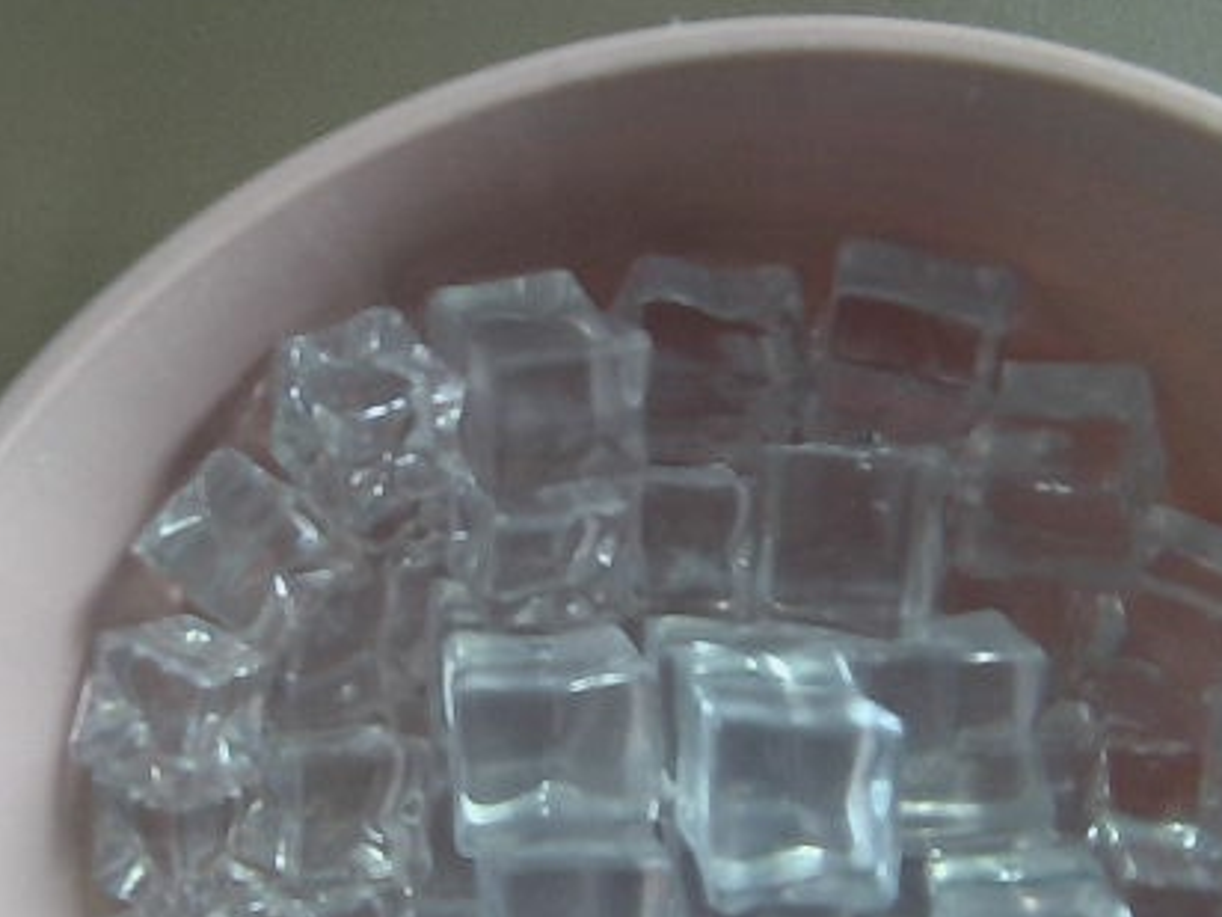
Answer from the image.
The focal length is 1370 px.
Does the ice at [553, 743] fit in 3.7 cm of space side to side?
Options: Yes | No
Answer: Yes
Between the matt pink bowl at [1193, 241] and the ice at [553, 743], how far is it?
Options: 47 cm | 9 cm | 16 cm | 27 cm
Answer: 9 cm
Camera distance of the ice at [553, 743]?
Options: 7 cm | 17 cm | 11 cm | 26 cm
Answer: 17 cm
